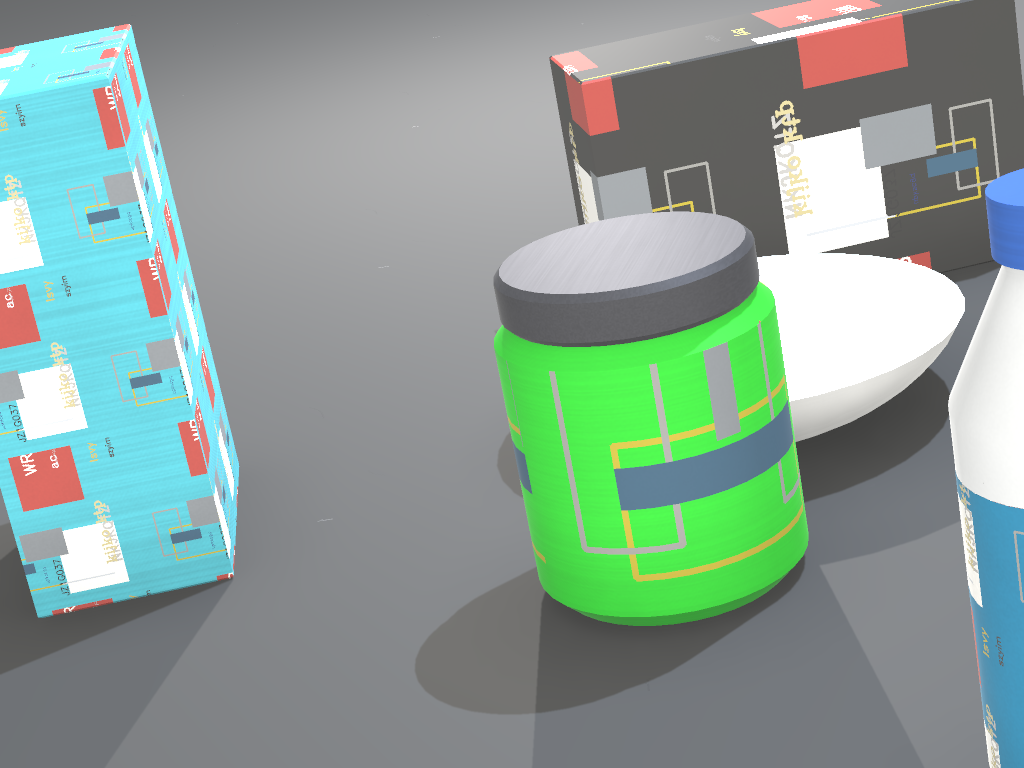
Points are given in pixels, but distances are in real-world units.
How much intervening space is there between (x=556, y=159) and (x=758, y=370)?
550 millimetres

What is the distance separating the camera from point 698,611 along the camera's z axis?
0.56m

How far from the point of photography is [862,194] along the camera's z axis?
78.3cm

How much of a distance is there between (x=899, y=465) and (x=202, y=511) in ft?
0.72

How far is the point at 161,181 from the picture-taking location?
67.7cm

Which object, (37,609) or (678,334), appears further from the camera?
(37,609)

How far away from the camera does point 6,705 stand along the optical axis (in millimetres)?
592

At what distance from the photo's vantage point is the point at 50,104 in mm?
593

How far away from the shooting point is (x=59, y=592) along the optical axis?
643mm

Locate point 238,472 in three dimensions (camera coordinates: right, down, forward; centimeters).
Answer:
(-9.8, 3.2, 73.1)

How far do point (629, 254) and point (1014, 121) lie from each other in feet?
0.94

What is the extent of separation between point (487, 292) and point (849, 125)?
187mm

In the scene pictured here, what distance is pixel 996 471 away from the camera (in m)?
0.40

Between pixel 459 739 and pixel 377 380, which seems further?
pixel 377 380

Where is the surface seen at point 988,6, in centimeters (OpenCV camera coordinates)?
(18.0, -14.2, 76.8)

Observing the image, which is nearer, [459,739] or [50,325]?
[459,739]

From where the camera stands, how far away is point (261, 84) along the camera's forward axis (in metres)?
1.44
